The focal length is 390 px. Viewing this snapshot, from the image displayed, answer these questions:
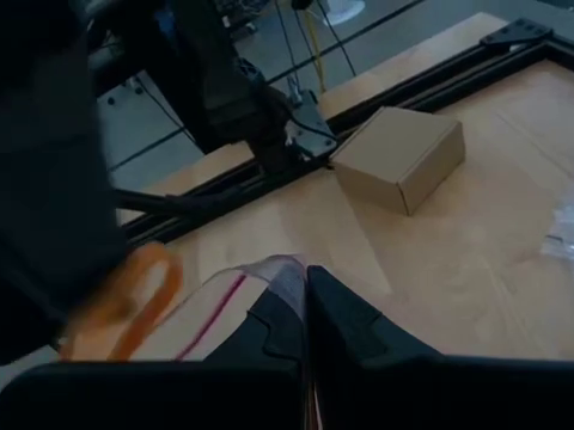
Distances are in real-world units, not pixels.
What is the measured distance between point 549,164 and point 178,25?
0.42m

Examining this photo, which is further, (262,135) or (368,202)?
(262,135)

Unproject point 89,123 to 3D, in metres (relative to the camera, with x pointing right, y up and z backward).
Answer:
(-0.055, 0.025, -0.103)

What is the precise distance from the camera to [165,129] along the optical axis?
2.69m

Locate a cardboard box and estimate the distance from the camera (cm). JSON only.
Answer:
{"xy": [401, 155], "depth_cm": 42.4}

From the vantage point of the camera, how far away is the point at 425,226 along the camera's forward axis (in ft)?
1.37

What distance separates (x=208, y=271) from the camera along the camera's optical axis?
1.662ft

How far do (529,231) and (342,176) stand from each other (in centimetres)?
19.9

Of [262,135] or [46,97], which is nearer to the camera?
[46,97]

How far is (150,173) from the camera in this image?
2.39 metres

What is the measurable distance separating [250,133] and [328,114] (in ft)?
0.61

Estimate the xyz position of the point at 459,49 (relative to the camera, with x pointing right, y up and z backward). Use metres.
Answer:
(0.257, 0.247, -0.593)

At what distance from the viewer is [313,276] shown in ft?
0.31

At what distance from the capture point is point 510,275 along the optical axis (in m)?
0.35

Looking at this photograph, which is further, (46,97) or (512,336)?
(512,336)

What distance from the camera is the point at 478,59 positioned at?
54.8 centimetres

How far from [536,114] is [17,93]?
1.683 feet

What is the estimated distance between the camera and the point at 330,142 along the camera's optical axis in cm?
54.7
